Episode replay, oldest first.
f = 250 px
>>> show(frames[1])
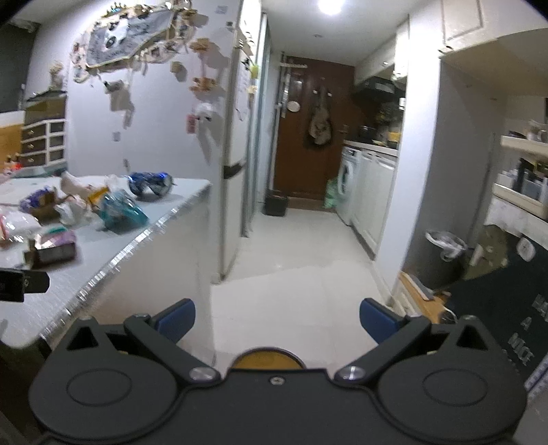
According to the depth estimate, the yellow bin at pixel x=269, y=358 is 0.81m from the camera.
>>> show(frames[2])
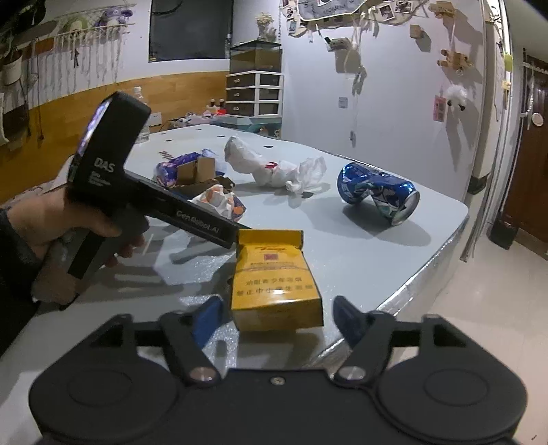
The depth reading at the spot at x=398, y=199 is 0.27m.
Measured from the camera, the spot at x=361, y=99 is 1.03m away.
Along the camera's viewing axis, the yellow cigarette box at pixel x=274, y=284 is 0.14m out.
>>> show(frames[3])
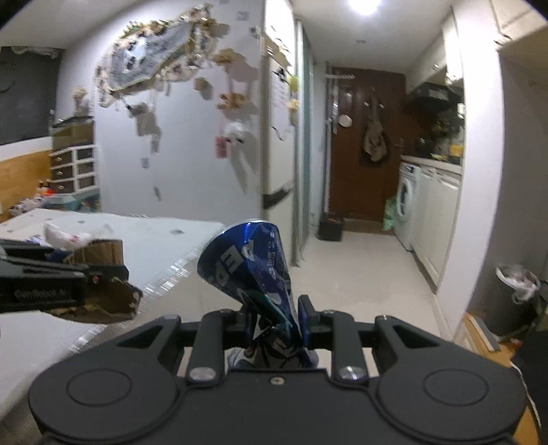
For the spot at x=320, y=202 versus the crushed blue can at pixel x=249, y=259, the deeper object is the spot at x=320, y=202.
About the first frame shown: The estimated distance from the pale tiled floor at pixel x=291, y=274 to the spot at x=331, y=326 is 0.55m.
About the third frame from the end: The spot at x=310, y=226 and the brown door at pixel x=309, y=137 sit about 1.31m from each other.
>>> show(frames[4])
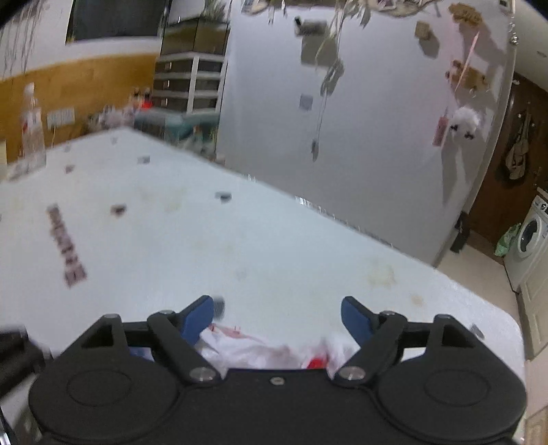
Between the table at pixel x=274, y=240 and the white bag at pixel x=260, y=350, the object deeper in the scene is the table.
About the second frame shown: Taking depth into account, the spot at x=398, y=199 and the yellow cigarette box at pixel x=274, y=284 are 0.21m apart.
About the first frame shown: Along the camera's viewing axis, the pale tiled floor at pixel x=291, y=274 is 1.76m out.
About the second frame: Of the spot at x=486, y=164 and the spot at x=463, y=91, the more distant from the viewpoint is the spot at x=486, y=164.
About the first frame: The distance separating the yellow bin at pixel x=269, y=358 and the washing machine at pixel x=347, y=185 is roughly 2.27m.
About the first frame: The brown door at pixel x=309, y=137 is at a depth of 3.15m.
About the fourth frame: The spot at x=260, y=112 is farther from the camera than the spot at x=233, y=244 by 0.70m.
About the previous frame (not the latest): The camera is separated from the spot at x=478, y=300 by 0.93m.
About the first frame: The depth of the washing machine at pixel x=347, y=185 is 2.70m.
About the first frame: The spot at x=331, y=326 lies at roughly 1.30m from the camera.
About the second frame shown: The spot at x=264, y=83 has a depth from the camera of 1.31m.
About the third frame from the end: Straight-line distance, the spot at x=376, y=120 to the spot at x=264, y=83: 0.72m.
